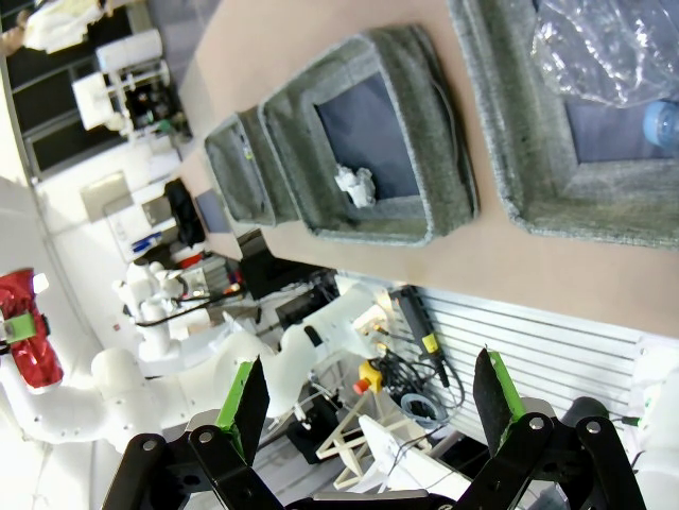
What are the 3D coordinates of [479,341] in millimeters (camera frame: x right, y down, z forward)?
(263, 153, 703)

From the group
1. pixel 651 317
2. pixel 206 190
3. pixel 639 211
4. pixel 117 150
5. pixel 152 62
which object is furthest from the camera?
pixel 117 150

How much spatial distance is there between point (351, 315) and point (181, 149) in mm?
4814

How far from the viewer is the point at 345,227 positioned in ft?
1.889

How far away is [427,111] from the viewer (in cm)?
34.1

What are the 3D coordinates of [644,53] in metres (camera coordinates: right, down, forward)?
(0.210, -0.144, 0.179)

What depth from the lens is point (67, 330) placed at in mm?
3701

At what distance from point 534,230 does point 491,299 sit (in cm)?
19.9

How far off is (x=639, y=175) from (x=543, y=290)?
169mm

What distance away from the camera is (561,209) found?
275mm

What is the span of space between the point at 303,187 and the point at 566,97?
0.404m

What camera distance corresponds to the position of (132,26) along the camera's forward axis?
379.1 cm

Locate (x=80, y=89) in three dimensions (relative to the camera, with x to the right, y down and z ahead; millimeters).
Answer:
(-3110, -2039, 3529)

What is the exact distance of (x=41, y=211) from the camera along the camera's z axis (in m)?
4.171

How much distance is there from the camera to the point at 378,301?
92.6cm

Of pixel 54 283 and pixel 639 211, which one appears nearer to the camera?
pixel 639 211

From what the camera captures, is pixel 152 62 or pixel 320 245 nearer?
pixel 320 245

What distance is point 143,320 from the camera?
1559mm

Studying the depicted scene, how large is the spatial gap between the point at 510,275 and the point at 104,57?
4.833 meters

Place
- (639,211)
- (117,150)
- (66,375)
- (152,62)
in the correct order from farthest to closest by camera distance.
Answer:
1. (117,150)
2. (152,62)
3. (66,375)
4. (639,211)

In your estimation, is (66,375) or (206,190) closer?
(206,190)

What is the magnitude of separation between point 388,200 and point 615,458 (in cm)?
46.1

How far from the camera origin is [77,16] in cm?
227.3
